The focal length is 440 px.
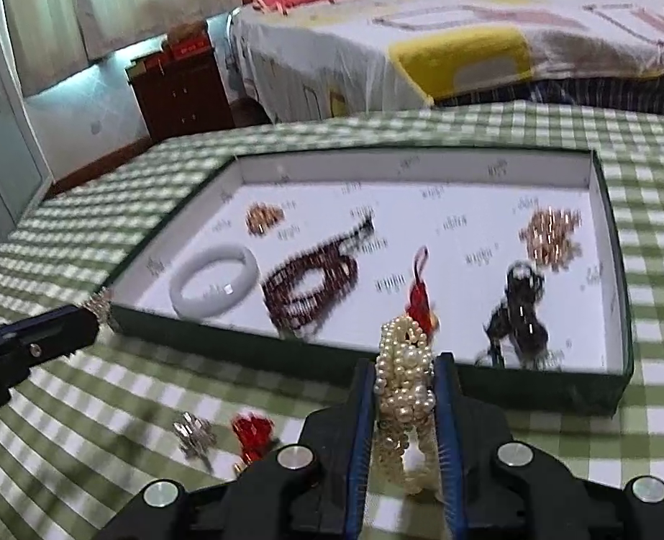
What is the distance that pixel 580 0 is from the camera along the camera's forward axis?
83.2 cm

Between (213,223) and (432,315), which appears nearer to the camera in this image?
(432,315)

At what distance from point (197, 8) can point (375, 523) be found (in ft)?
8.321

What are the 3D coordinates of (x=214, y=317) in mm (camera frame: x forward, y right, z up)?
(287, -79, -31)

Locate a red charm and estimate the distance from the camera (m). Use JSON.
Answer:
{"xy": [254, 430], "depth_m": 0.198}

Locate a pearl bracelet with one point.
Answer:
[405, 389]

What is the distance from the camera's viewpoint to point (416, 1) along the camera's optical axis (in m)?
1.012

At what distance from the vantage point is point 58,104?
2.091 meters

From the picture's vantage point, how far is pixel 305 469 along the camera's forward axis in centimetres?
7.3

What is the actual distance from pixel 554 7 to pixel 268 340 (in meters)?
0.930

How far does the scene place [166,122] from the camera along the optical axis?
2.066 metres

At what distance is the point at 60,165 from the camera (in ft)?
7.486

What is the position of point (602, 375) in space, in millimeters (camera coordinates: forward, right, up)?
(146, 105, -43)

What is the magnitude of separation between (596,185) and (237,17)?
7.092ft

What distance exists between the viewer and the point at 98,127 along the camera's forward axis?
2256mm

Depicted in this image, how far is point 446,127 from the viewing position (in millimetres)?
477

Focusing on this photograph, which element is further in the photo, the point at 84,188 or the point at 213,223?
the point at 84,188

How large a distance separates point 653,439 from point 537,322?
0.272 ft

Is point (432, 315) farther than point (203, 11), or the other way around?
point (203, 11)
